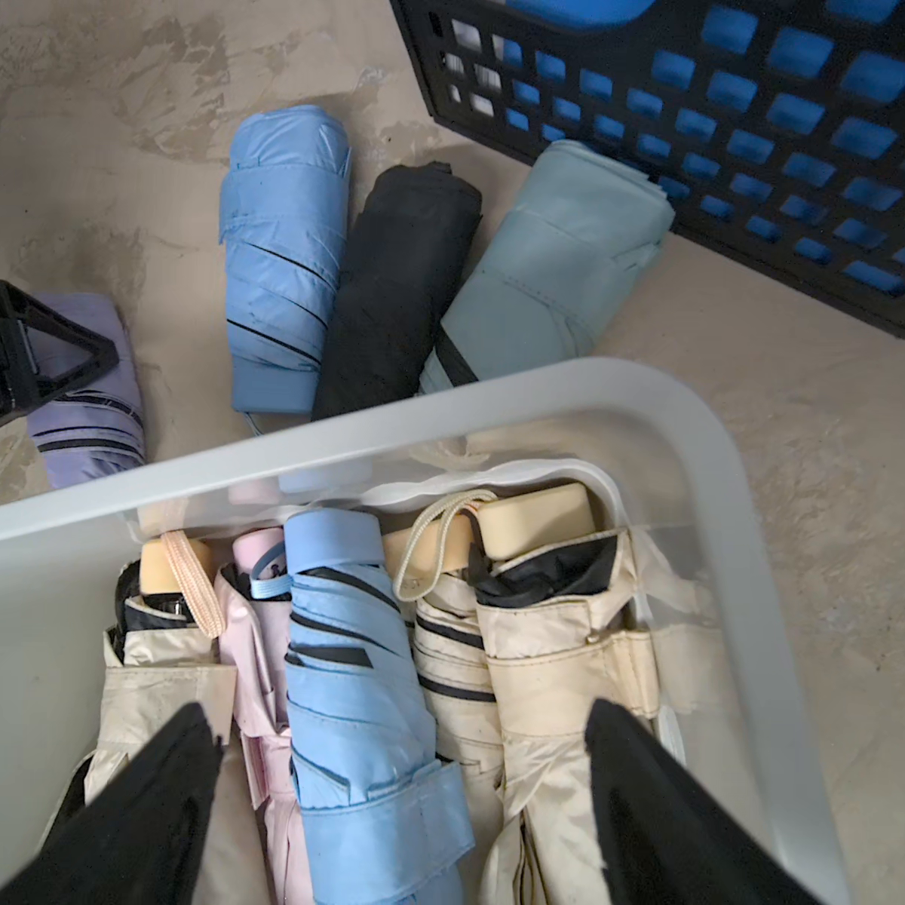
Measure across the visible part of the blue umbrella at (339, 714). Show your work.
Actual size: about 5.5 cm
Edges: (290, 723), (424, 701)
Size in the image = sqrt((424 - 290)^2 + (723 - 701)^2) = 136 px
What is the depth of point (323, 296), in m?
0.28
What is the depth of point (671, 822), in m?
0.07
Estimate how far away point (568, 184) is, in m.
0.23
